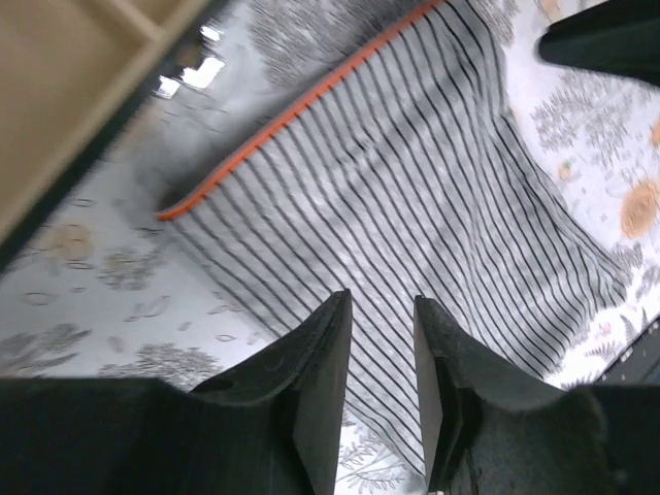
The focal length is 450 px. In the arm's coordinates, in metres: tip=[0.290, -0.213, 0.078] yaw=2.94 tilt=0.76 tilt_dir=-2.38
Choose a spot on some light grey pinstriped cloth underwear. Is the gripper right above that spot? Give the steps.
Light grey pinstriped cloth underwear: at (385, 198)
Where the gripper would land: (315, 257)
Gap right in the picture ≈ 0.036 m
Gap up in the picture ≈ 0.026 m
Picture right, in the arm's axes = (cos(yaw), sin(yaw)) = (cos(2.94), sin(2.94)) = (-0.980, 0.200)
Picture up, in the arm's axes = (-sin(yaw), cos(yaw)) = (-0.200, -0.980)
Move = gap right × picture right + gap up × picture up = 0.036 × (-0.980, 0.200) + 0.026 × (-0.200, -0.980) = (-0.040, -0.018) m
New position = tip + move = (0.290, -0.213) + (-0.040, -0.018) = (0.250, -0.231) m
Length of the move = √((-0.040)² + (-0.018)²) = 0.044 m
Lined up (within 0.02 m)? 0.044 ≥ 0.02, so no
